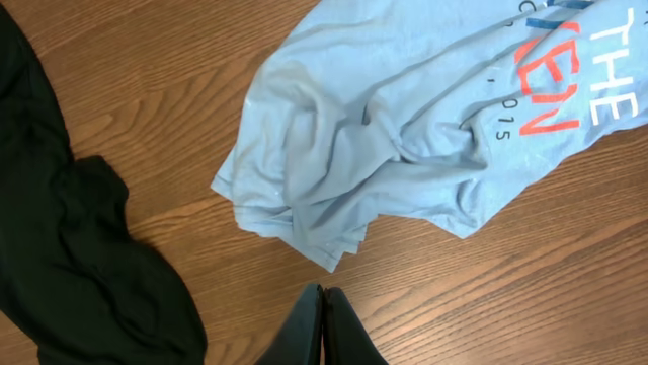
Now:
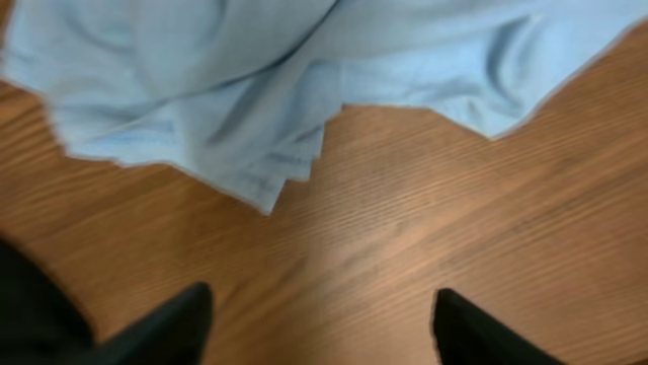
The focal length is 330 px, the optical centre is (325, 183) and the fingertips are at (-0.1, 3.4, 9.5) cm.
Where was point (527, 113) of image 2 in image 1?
[481, 225]
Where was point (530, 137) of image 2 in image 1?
[486, 240]
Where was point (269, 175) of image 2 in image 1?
[334, 249]
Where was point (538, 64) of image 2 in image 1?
[481, 201]
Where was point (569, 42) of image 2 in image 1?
[497, 191]
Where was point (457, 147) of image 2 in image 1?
[444, 243]
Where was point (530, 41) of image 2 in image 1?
[475, 189]
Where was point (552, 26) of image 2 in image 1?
[485, 183]
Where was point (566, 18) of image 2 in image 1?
[492, 180]
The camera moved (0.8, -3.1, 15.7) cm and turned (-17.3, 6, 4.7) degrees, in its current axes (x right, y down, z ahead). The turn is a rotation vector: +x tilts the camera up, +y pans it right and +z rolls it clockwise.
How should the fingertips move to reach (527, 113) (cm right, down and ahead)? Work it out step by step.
Same point in image 1: (481, 225)
Lens distortion: small
Without the rotation = (481, 225) rotated by (17.3, -6, -4.7) degrees = (441, 114)
Shift in x = 441 - 527 = -86 px
Pixels from centre = 441 - 325 = 116 px
Depth = (focal length * move right - pixels from centre * move ahead) / shift = (330 * 0.8 - 116 * 15.7) / (-86) = (264 - 1821.2) / (-86) = -1557.2 / (-86) = 18.1 cm
Right of the camera = (x - centre x) * depth / focal length = (527 - 325) * 18.1 / 330 = 11.1 cm
Down from the camera = (y - centre y) * depth / focal length = (113 - 183) * 18.1 / 330 = -3.8 cm
From the fingertips = (right, down, depth) - fingertips = (11.1, -3.8, 18.1) - (-0.1, 3.4, 9.5) = (11.2, -7.2, 8.6) cm
Between the fingers? no
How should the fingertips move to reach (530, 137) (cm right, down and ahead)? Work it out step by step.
Same point in image 1: (486, 240)
Lens distortion: small
Without the rotation = (486, 240) rotated by (17.3, -6, -4.7) degrees = (445, 128)
Shift in x = 445 - 530 = -85 px
Pixels from centre = 445 - 325 = 120 px
Depth = (focal length * move right - pixels from centre * move ahead) / shift = (330 * 0.8 - 120 * 15.7) / (-85) = (264 - 1884) / (-85) = -1620 / (-85) = 19.1 cm
Right of the camera = (x - centre x) * depth / focal length = (530 - 325) * 19.1 / 330 = 11.9 cm
Down from the camera = (y - centre y) * depth / focal length = (137 - 183) * 19.1 / 330 = -2.7 cm
From the fingertips = (right, down, depth) - fingertips = (11.9, -2.7, 19.1) - (-0.1, 3.4, 9.5) = (12.0, -6.1, 9.6) cm
Between the fingers? no
